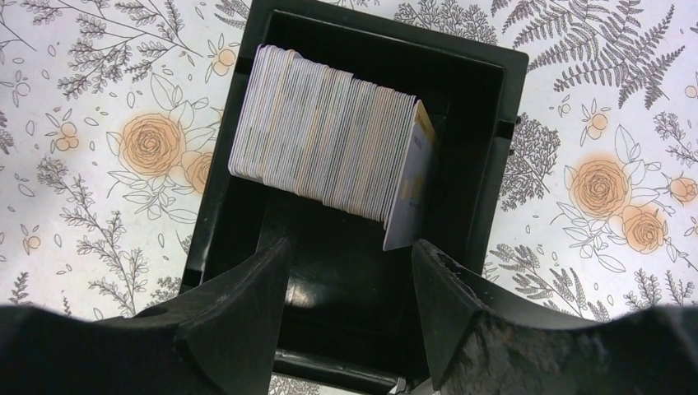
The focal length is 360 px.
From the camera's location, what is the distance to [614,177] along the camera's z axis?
0.232 m

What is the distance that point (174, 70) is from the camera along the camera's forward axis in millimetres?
221

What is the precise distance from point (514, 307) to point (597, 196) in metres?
0.201

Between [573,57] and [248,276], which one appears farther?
[573,57]

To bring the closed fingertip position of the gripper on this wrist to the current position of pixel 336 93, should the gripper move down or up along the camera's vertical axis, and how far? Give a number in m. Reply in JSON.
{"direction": "up", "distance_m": 0.062}

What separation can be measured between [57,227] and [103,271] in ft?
0.129

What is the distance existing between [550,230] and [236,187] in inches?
7.70

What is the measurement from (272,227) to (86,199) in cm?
11.6

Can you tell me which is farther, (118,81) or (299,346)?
(118,81)

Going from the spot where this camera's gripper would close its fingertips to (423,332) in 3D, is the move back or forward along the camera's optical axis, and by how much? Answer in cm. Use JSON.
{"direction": "back", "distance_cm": 2.5}

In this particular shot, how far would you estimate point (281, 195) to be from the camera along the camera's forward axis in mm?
220

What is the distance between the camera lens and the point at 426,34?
0.489 ft

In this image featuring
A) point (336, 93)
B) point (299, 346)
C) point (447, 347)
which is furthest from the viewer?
point (299, 346)

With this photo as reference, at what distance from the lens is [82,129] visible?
21.8 cm

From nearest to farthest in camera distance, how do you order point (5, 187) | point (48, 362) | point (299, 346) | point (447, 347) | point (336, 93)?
1. point (48, 362)
2. point (447, 347)
3. point (336, 93)
4. point (299, 346)
5. point (5, 187)

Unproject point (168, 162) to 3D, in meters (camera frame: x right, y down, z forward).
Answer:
(-0.114, -0.024, 0.220)

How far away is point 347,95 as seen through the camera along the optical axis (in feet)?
0.471

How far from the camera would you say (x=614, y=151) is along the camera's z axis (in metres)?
0.232

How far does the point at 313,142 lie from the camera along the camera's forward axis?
14.3 cm

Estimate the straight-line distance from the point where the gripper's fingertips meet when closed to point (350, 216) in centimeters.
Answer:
7.4

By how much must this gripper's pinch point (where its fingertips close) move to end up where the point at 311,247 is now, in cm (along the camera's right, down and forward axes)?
(-2.5, 1.0, 7.2)

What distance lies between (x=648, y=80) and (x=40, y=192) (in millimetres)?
396

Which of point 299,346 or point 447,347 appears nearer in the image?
point 447,347

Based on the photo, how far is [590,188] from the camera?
0.231 metres

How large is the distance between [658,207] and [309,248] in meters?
0.231

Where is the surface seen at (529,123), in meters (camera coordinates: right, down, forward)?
(0.115, -0.051, 0.230)

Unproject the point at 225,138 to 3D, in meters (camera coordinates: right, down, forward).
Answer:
(-0.051, -0.026, 0.145)
